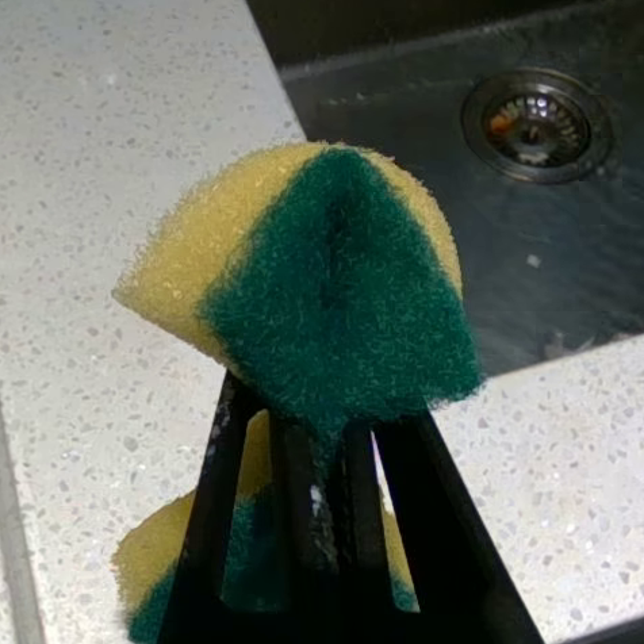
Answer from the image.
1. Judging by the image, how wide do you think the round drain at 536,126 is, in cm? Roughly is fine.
Approximately 12cm.
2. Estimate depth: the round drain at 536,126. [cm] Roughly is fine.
70cm or so.
